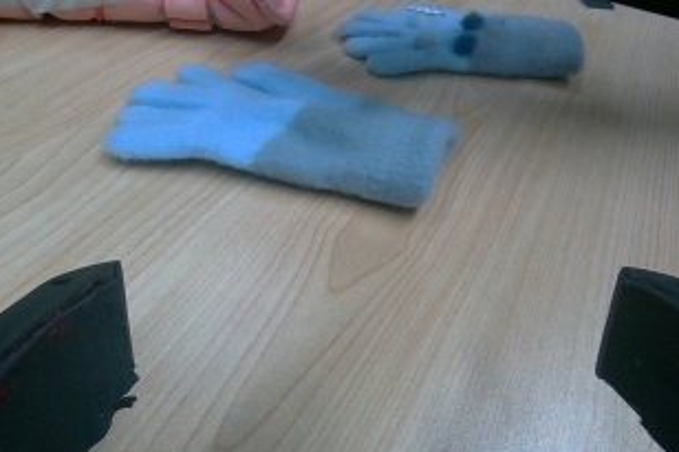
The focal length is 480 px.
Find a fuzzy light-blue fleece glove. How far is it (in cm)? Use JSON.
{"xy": [259, 120], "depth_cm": 18.7}
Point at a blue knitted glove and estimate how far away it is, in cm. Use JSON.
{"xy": [408, 38], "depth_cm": 26.4}
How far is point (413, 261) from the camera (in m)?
0.162
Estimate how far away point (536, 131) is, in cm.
22.8
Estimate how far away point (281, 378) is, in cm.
12.8
